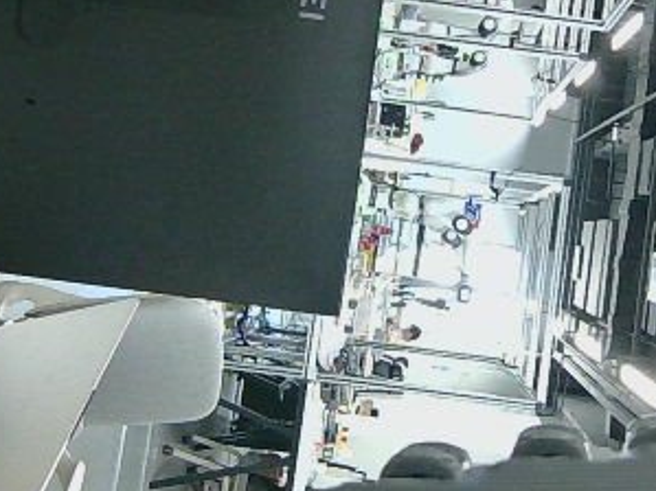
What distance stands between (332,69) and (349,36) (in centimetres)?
2.7

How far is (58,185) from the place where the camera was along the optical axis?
0.770 meters

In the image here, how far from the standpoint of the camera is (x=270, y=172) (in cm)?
74.7

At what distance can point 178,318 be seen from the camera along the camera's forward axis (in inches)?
58.64

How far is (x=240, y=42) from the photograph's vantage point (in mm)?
742

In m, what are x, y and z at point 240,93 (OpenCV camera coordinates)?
(-0.063, -0.110, 0.745)

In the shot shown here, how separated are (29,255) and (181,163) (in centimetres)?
13.2

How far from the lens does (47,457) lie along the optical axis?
874 mm

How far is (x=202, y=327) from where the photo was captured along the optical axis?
1503 mm

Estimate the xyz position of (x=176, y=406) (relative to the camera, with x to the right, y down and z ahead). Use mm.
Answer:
(-212, 228, 1503)

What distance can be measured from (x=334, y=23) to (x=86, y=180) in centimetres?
21.4

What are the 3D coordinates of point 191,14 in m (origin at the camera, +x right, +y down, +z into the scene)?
(-0.097, -0.167, 0.746)

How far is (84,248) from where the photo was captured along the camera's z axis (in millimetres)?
776

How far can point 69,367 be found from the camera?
943 millimetres

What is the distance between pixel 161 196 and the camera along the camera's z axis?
2.495 feet
